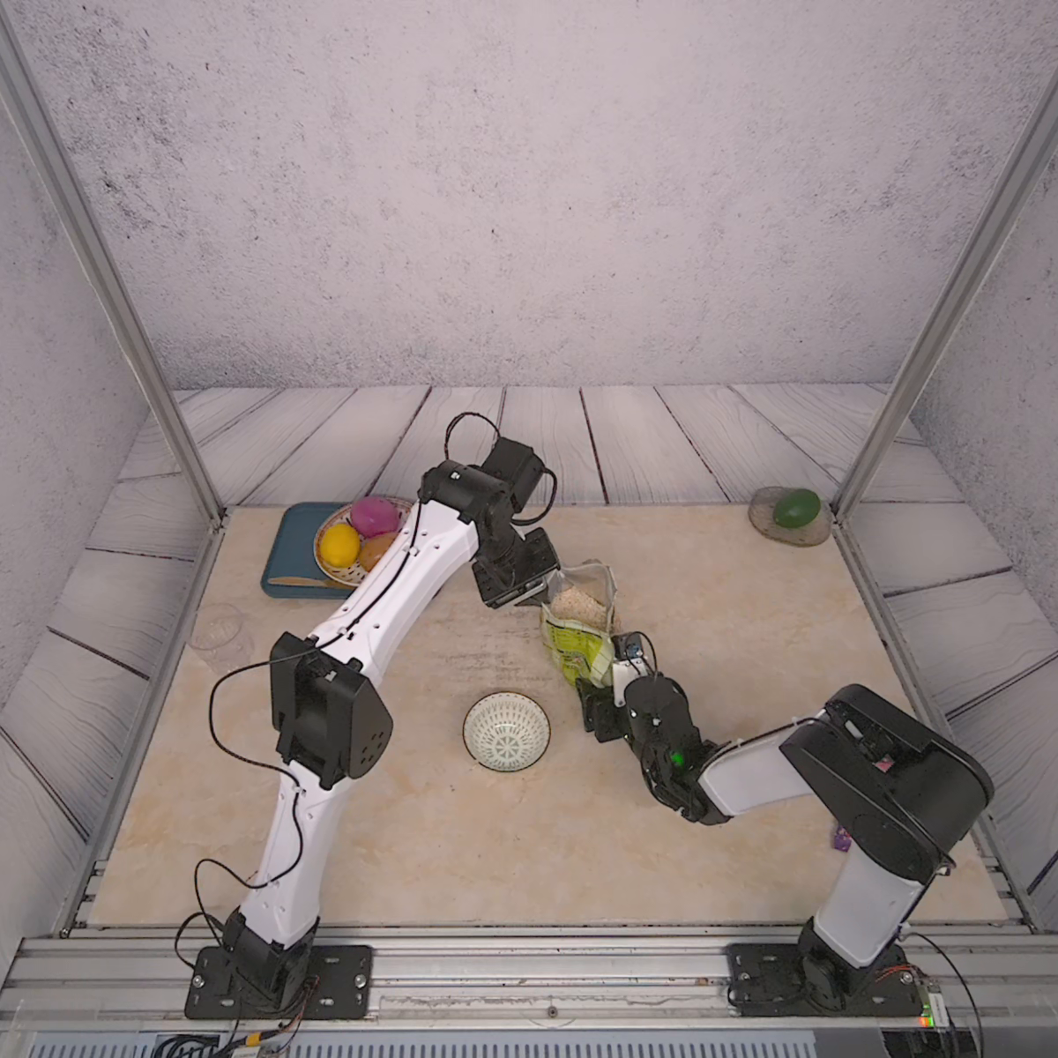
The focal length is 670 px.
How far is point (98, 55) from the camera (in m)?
0.748
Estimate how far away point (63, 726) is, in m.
0.843
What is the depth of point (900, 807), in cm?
48.4
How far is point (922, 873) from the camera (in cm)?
47.0
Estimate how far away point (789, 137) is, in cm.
81.4
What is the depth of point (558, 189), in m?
0.863
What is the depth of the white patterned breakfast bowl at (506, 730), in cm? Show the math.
Real size ≈ 11.8 cm
Opposite edges: (475, 761), (536, 700)
Size in the image = √((536 − 475)² + (761 − 700)²) = 86 px
Distance from the camera = focal length × real size ÷ size in the image = 670 × 11.8 ÷ 86 = 91.9 cm
